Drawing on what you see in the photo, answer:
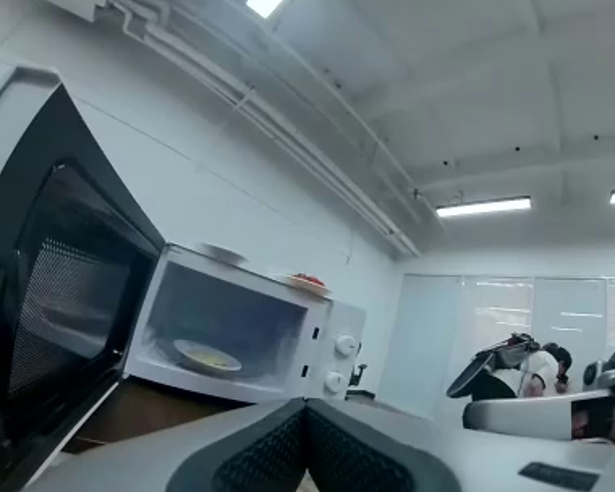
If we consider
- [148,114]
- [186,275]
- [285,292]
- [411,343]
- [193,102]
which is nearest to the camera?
[285,292]

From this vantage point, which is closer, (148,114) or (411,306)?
(148,114)

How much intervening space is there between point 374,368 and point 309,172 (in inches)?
134.61

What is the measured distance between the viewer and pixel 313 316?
1.530 ft

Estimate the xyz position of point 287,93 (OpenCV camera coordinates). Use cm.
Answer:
(-23.7, -179.3, 265.2)

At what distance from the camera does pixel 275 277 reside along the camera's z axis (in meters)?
0.45

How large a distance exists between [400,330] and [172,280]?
4083 millimetres

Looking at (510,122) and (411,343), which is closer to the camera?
(510,122)

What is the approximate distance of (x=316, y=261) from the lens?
326.5cm

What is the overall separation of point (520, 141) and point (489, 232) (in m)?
1.57

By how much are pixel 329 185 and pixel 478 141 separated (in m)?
2.21

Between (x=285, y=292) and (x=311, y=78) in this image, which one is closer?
(x=285, y=292)

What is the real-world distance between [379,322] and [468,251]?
197.5 cm

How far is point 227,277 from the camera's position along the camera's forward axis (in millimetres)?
413

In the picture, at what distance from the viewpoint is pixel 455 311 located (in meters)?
3.44

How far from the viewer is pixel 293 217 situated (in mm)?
3085

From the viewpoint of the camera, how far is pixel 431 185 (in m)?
3.67

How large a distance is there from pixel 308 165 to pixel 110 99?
86.40 inches

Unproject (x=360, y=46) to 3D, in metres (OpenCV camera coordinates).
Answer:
(0.552, -2.179, 2.261)

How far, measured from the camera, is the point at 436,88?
2398mm

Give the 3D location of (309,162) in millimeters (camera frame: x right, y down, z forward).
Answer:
(27, -990, 2849)

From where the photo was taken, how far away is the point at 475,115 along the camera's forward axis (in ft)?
8.45

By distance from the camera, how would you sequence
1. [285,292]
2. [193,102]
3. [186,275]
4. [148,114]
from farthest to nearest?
[193,102], [148,114], [186,275], [285,292]
